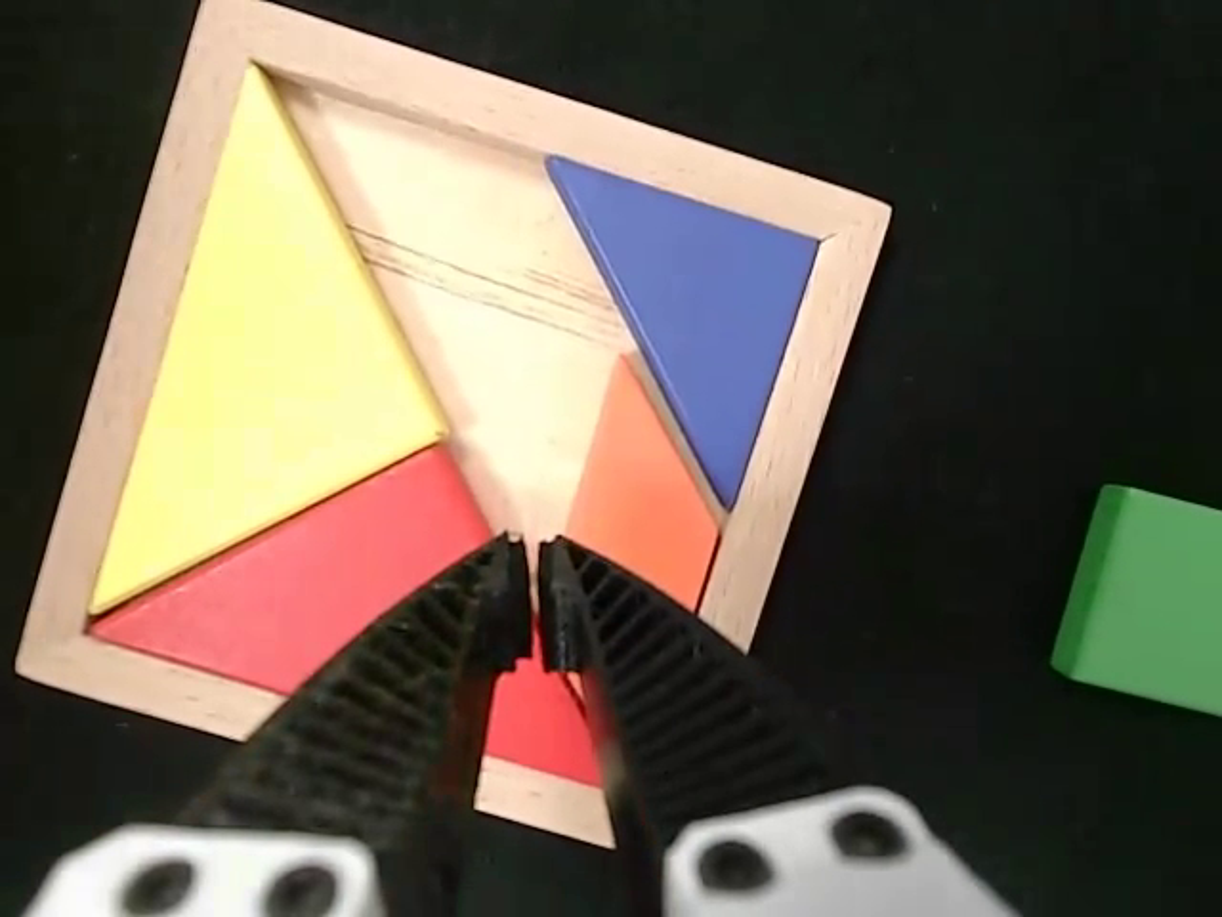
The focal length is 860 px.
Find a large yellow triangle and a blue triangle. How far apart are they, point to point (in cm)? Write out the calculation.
Large yellow triangle: at (291, 392), depth ~ 14.7 cm
Blue triangle: at (707, 281), depth ~ 14.7 cm
Difference across the image ~ 7.3 cm
Depth difference = 14.7 - 14.7 = 0.0 cm
Straight-line distance = sqrt(difference across the image**2 + depth difference**2) = sqrt(7.3**2 + 0.0**2) = 7.3 cm
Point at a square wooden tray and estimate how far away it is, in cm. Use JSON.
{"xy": [388, 115], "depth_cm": 15.0}
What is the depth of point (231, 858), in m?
0.073
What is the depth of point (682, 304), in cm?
14.7
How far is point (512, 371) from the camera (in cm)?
15.3
